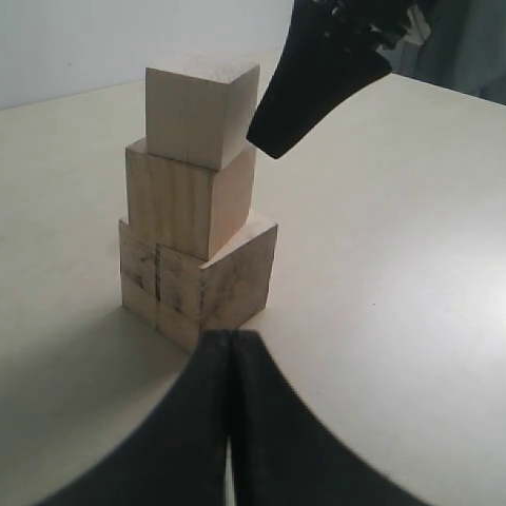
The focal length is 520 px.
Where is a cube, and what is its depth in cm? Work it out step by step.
Location: (200, 97)
Edges: (191, 163), (205, 57)
Size in pixels = sqrt((205 - 191)^2 + (163 - 57)^2) = 107 px
Physical size: about 6.0 cm
Distance = focal length * physical size / size in pixels = 520 * 6.0 / 107 = 29.2 cm
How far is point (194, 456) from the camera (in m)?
0.069
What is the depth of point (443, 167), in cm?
64.5
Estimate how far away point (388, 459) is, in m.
0.308
